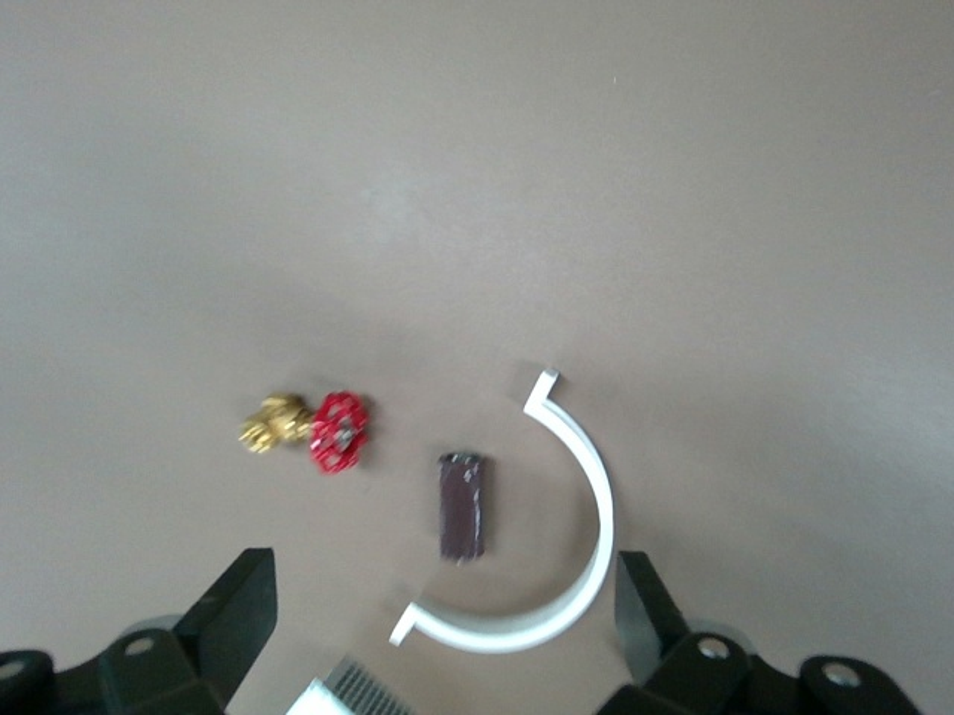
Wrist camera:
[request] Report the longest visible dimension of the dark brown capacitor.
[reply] 6.7 centimeters
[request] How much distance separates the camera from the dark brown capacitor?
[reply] 35.0 centimeters
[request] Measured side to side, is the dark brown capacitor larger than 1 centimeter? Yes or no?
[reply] yes
